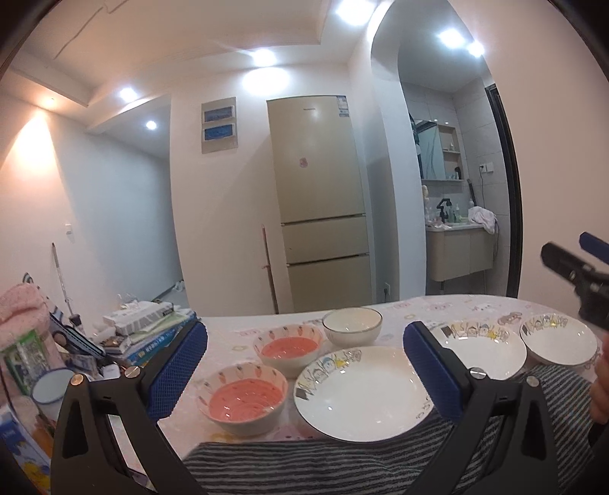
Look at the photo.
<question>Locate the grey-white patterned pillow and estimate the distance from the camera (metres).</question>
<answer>no grey-white patterned pillow visible</answer>
<question>What's the z-distance of the wide shallow white plate at (361, 392) from the camera? Give it in metres.</question>
<answer>around 0.30 m</answer>
